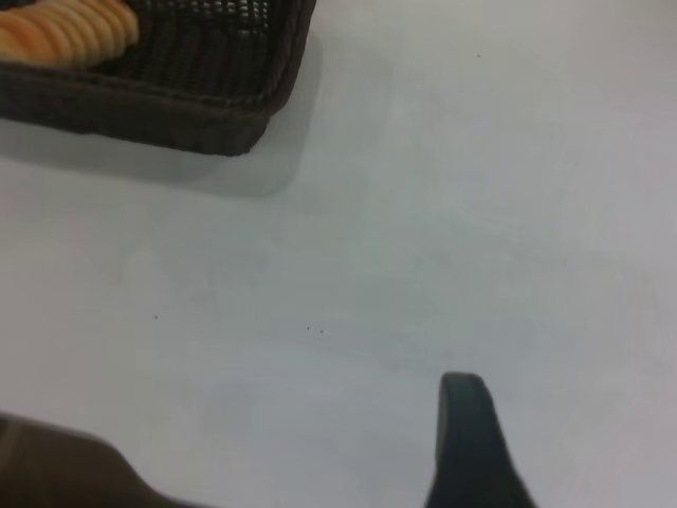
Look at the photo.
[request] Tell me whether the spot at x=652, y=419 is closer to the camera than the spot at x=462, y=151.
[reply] yes
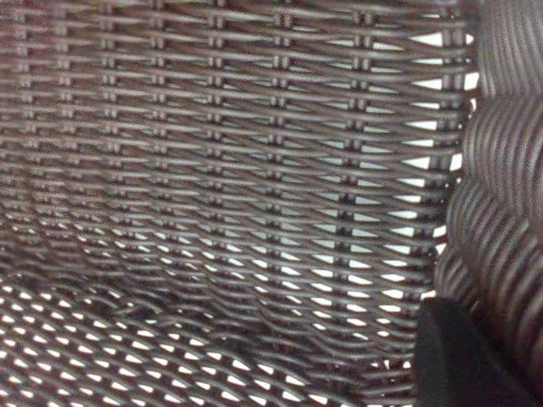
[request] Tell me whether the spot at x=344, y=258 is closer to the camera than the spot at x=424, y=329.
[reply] no
